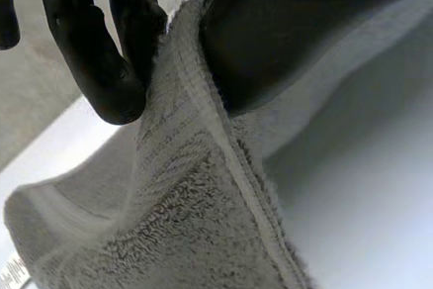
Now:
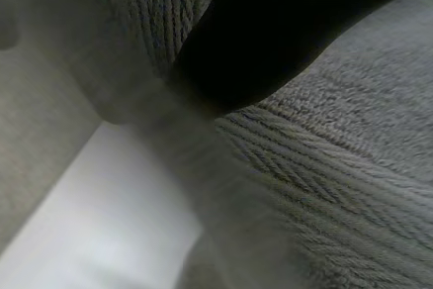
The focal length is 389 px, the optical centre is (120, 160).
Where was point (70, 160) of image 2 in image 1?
[36, 133]
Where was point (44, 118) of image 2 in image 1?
[18, 94]
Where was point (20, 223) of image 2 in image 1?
out of view
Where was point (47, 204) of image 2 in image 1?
[10, 168]
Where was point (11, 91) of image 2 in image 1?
out of view
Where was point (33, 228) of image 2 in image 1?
out of view
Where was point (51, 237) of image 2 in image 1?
[4, 195]
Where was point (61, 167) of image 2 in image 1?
[28, 138]
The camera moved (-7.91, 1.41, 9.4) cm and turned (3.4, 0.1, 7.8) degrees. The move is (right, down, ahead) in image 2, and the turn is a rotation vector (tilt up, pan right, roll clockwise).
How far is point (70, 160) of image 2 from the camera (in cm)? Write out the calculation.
Same point in image 1: (36, 133)
Lens distortion: small
Corrected for the turn = (36, 133) rotated by (-3.4, -0.1, -7.8) degrees = (34, 168)
Shift in x = 34 − 70 = -36 px
Pixels from centre = 34 − 120 = -86 px
Depth = (focal length × move right − pixels from centre × move ahead) ÷ shift = (389 × (-7.91) − (-86) × 9.4) ÷ (-36) = (-3076.99 − (-808.4)) ÷ (-36) = -2268.59 ÷ (-36) = 63.0 cm
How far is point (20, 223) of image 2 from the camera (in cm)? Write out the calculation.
Same point in image 1: out of view, so can't triangulate
Depth ≈ 58.9 cm
